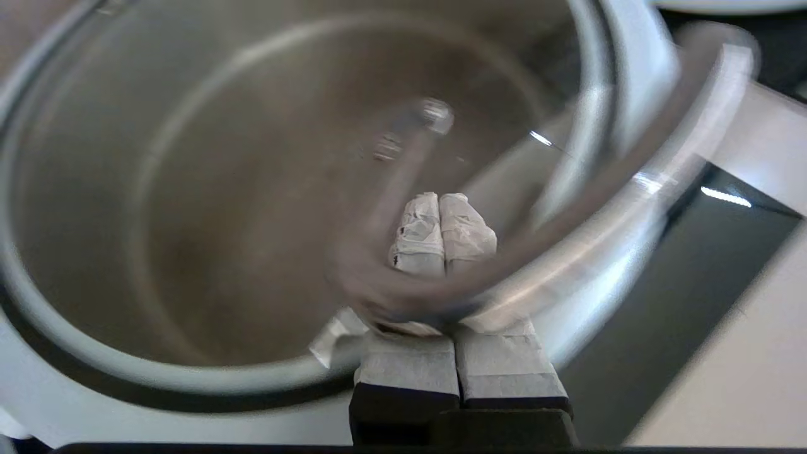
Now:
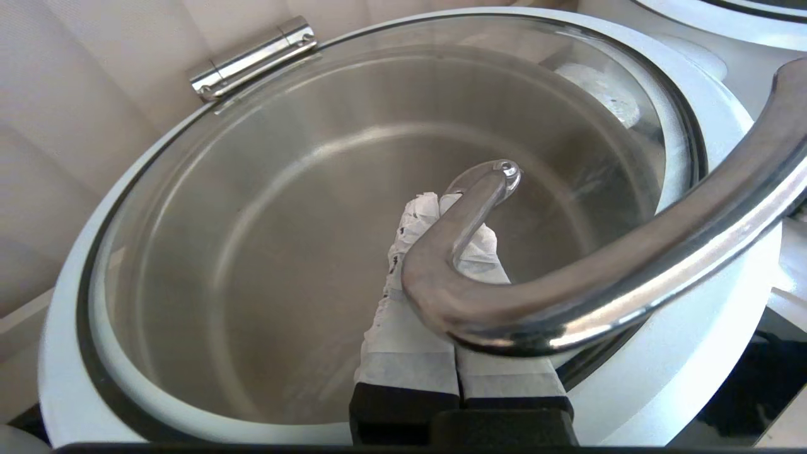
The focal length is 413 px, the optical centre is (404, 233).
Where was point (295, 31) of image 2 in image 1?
out of view
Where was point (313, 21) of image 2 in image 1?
out of view
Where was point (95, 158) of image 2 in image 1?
out of view
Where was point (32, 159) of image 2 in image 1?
out of view
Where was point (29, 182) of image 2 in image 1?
out of view
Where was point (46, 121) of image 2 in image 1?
out of view
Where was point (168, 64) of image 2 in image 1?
out of view
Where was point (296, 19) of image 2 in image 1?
out of view
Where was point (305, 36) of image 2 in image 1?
out of view
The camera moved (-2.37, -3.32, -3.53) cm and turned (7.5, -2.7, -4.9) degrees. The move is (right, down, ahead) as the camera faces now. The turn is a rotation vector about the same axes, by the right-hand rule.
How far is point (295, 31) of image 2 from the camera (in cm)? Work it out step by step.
Same point in image 1: out of view, so can't triangulate
Depth by eye ~ 36.5 cm
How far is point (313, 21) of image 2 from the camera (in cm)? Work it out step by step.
Same point in image 1: out of view, so can't triangulate
Depth by eye ~ 39.5 cm
